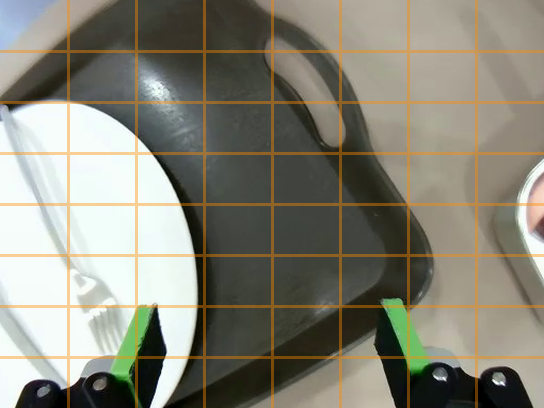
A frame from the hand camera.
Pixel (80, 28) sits ten inches from the camera.
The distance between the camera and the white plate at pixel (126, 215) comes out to nine inches.
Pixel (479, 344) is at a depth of nine inches.
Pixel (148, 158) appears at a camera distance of nine inches.
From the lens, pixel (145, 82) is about ten inches away.
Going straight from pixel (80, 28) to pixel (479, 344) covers fourteen inches.
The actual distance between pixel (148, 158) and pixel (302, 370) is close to six inches.
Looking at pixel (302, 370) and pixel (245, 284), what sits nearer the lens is pixel (302, 370).
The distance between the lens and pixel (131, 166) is nine inches.
